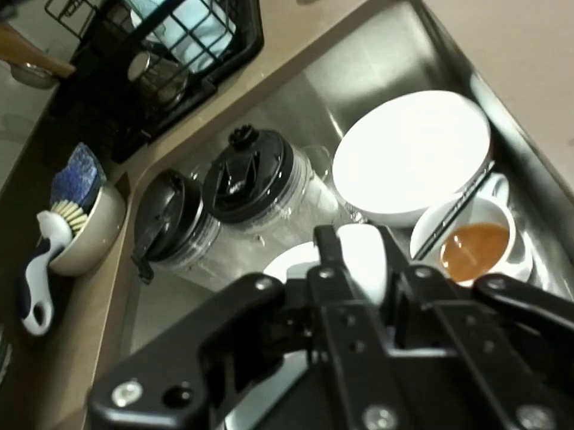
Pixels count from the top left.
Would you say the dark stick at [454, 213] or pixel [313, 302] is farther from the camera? dark stick at [454, 213]
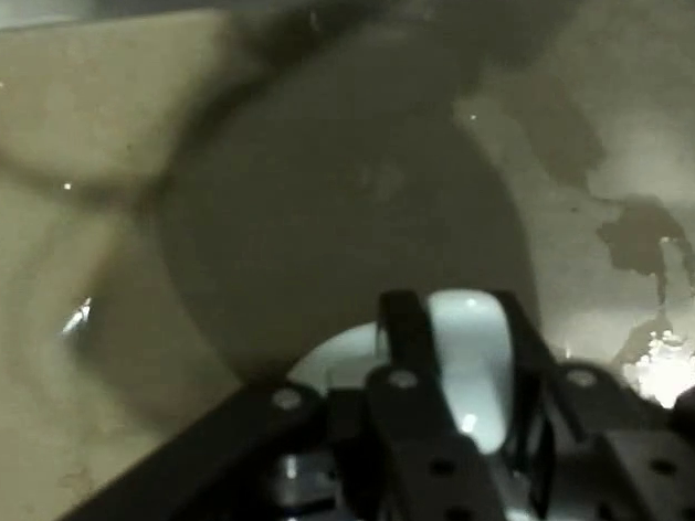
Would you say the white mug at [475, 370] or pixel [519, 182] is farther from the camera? pixel [519, 182]
